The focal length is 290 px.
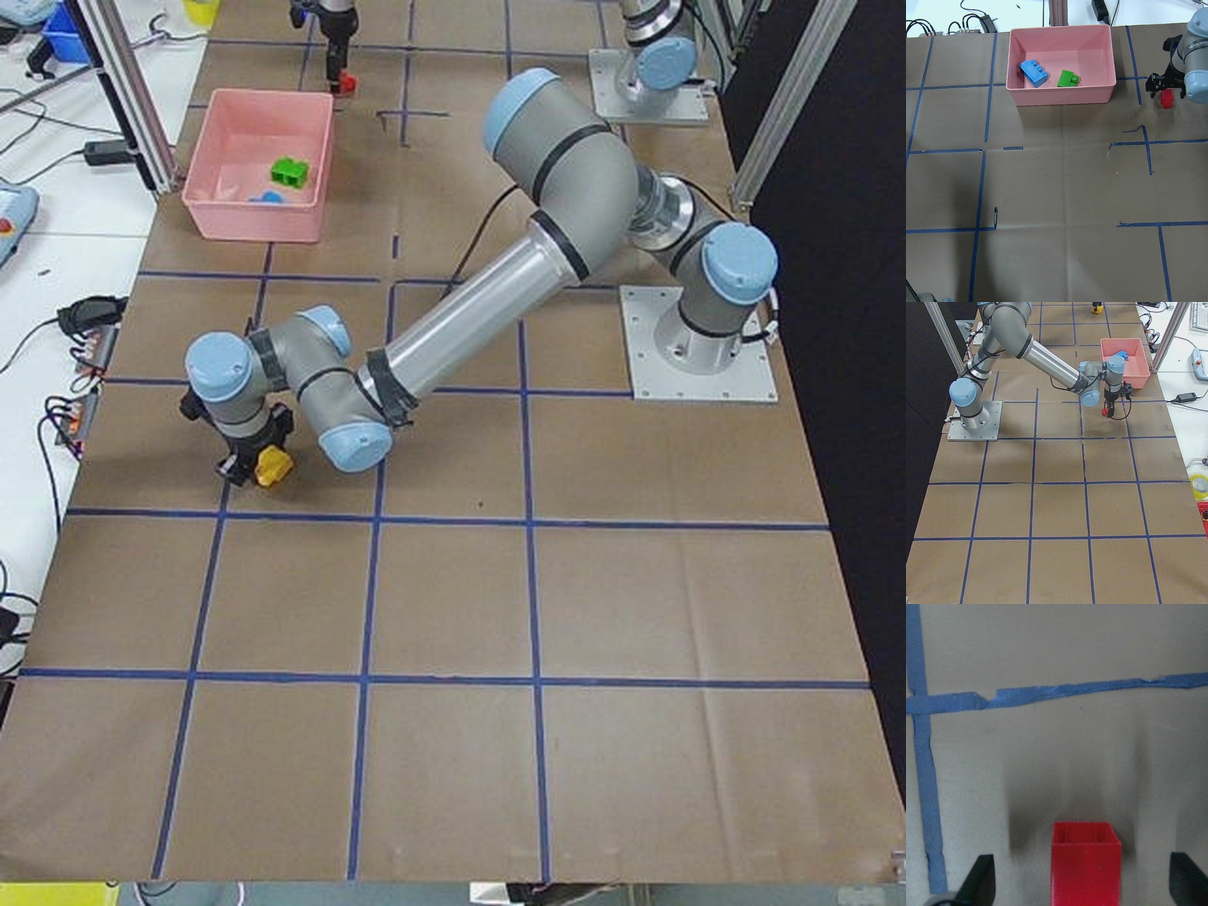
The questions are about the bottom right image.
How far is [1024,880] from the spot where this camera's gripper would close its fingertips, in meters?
0.033

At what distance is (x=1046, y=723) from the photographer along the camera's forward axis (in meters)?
0.157

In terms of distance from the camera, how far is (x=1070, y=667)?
0.507ft

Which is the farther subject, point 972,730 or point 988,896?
point 972,730

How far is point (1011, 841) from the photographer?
6.36 inches

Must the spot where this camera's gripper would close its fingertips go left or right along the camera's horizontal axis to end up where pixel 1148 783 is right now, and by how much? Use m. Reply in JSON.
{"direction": "right", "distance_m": 0.037}

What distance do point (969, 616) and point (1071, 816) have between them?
0.394ft

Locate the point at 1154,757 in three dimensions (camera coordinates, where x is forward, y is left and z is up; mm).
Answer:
(157, -53, -2)

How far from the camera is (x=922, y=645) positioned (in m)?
0.155

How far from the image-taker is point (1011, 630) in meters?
0.154

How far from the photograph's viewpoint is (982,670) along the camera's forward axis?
0.156 meters

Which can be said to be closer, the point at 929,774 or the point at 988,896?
the point at 988,896

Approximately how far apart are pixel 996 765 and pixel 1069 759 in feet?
0.132

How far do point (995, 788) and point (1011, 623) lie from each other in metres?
0.089

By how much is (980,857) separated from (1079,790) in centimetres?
6.0

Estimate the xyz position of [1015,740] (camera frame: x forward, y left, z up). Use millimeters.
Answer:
(158, 22, 8)

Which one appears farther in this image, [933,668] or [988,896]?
[933,668]

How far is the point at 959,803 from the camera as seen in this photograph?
16.1 cm

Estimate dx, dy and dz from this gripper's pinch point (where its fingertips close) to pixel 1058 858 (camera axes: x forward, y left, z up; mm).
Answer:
(-31, 13, 13)

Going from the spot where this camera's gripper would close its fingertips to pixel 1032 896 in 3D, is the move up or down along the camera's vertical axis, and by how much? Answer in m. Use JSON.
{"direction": "down", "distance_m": 0.020}

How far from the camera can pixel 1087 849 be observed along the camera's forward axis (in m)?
0.129

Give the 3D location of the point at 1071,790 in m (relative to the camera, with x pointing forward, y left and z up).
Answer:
(0.159, -0.008, -0.020)

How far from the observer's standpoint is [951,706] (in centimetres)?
15.7

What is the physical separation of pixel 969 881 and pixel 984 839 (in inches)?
1.69

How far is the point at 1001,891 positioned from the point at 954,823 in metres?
0.047
